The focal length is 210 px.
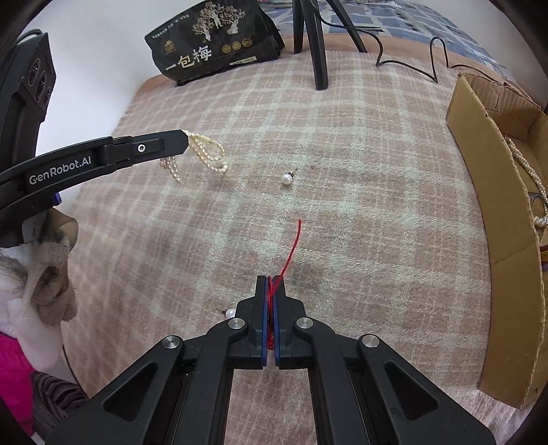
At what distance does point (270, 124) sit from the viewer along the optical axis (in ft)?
0.645

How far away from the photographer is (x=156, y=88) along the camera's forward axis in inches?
14.82

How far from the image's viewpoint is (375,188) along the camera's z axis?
0.461ft

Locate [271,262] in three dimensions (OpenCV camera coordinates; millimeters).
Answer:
(1, 24, 145)

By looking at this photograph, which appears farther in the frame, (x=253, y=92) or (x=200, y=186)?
(x=253, y=92)

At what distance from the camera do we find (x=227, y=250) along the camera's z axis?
6.30 inches

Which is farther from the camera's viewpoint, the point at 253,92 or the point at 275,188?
the point at 253,92

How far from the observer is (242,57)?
260 millimetres

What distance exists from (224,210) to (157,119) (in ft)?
0.855

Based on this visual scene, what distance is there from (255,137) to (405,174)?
14.2 centimetres

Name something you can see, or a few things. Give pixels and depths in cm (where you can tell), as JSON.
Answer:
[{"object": "thin red thread", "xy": [293, 250]}, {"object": "open brown cardboard box", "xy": [479, 178]}, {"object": "single white pearl earring", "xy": [287, 178], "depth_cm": 16.1}]

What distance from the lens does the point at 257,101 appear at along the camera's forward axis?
22.1cm

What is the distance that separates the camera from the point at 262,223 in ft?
0.521

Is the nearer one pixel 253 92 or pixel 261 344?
pixel 261 344

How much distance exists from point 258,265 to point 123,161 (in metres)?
0.111

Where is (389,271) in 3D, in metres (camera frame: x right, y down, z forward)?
(0.077, 0.028, 0.118)

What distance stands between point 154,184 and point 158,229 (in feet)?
0.218

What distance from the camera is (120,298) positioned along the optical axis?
0.595ft
